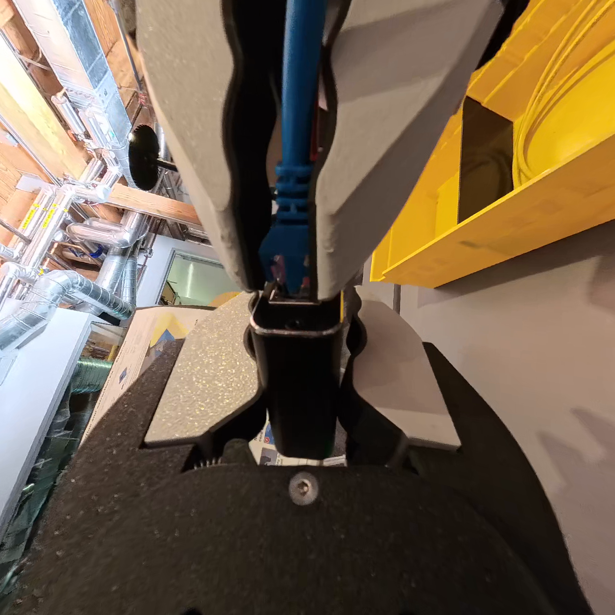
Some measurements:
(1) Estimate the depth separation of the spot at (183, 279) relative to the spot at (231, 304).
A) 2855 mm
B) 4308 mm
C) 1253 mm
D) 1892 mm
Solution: B
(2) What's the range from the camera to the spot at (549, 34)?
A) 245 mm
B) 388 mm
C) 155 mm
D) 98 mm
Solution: A
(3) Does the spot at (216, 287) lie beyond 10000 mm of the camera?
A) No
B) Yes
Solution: A
